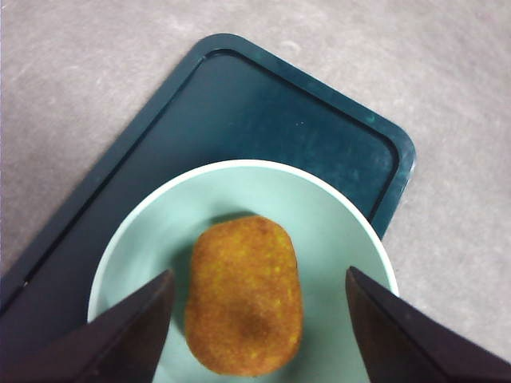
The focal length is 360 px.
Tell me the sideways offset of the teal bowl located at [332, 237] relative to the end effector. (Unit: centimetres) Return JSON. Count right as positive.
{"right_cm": 3.3}
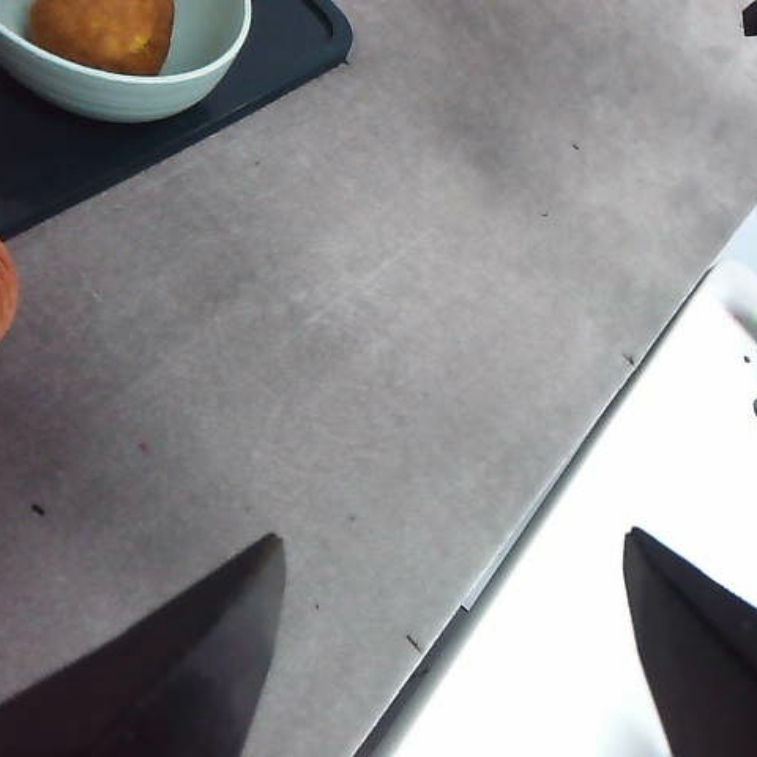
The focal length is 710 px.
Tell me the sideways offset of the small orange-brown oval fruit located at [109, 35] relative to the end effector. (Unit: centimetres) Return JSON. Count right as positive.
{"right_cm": -15.0}
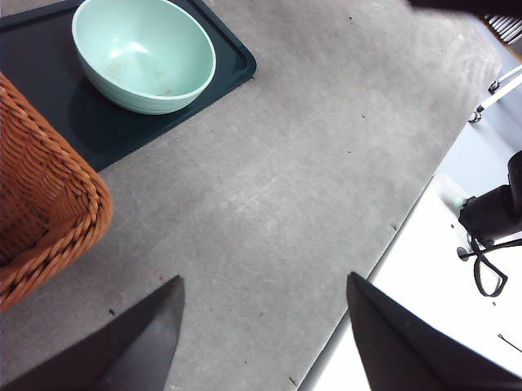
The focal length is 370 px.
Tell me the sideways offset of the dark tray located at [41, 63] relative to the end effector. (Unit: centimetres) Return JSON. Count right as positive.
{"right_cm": -20.3}
